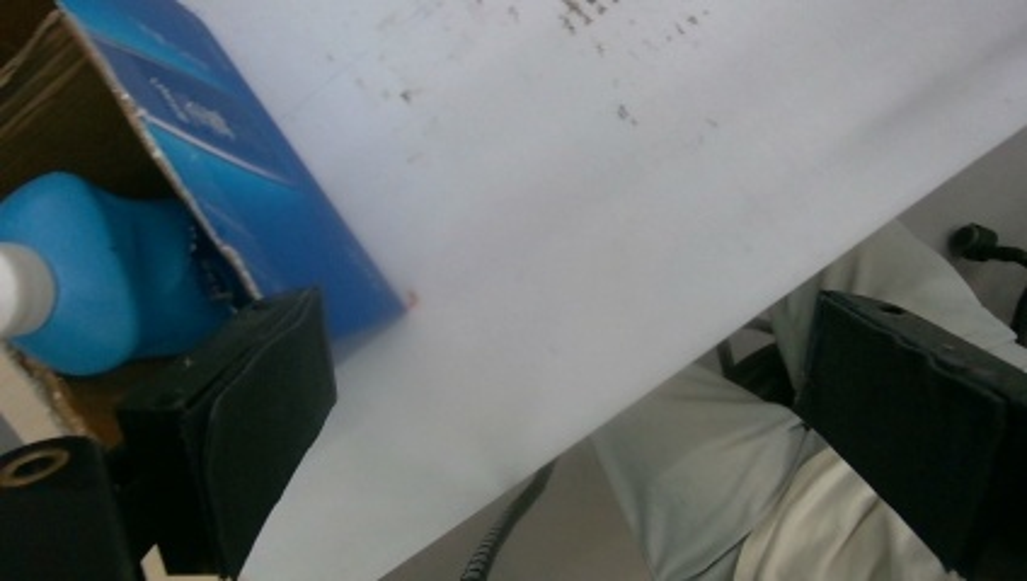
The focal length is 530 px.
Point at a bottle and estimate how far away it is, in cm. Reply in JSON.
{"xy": [107, 303], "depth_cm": 19.4}
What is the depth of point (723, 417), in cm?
49.3
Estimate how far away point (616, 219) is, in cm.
35.1
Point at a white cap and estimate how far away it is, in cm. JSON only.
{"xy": [27, 279], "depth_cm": 17.5}
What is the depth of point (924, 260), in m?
0.469
